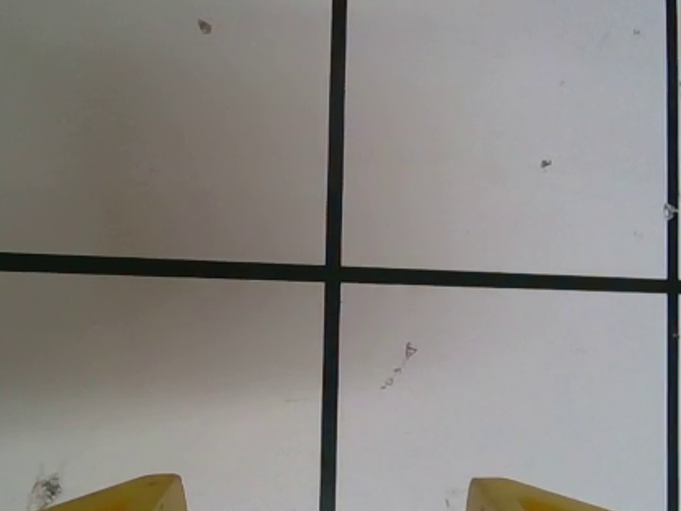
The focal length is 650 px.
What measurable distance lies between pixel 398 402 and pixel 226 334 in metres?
0.04

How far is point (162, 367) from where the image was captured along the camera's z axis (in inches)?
5.58

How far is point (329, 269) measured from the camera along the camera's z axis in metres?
0.15

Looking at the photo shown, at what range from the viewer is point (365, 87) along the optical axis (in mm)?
160

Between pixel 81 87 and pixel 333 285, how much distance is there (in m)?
0.07

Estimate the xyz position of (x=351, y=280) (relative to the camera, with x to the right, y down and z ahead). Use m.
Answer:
(0.002, 0.006, 0.156)

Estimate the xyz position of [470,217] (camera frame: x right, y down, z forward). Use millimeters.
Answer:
(33, -10, 167)

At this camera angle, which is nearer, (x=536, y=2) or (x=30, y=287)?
(x=30, y=287)

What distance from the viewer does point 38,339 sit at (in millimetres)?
135

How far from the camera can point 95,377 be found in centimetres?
13.7

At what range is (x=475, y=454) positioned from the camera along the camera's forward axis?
163 mm

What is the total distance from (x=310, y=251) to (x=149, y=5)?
0.07m

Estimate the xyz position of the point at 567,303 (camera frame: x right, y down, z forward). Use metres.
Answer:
(0.060, 0.013, 0.173)

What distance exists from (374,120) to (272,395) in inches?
2.78

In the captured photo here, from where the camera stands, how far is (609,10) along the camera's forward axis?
18.3 cm

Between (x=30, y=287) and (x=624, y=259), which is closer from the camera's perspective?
(x=30, y=287)

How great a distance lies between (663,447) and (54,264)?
165mm

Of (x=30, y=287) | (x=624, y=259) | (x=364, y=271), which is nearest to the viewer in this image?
(x=30, y=287)

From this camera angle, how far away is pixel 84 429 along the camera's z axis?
0.14 metres

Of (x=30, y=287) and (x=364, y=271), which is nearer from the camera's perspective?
(x=30, y=287)

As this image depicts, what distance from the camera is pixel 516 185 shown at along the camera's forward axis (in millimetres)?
171

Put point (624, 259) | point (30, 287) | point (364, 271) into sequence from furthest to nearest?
point (624, 259) → point (364, 271) → point (30, 287)

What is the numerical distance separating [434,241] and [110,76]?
3.36 inches
